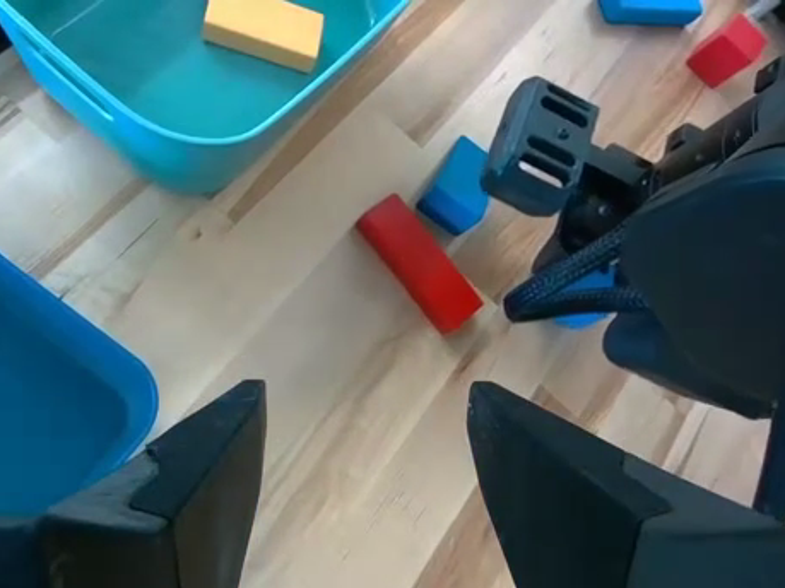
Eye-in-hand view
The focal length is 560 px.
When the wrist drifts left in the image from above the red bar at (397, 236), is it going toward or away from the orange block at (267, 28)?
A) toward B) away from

A) toward

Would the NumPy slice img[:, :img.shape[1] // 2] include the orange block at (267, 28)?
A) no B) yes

B) yes

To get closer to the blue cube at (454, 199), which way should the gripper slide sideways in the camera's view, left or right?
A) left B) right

B) right

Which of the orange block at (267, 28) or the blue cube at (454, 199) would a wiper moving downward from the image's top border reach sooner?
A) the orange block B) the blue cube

A) the orange block

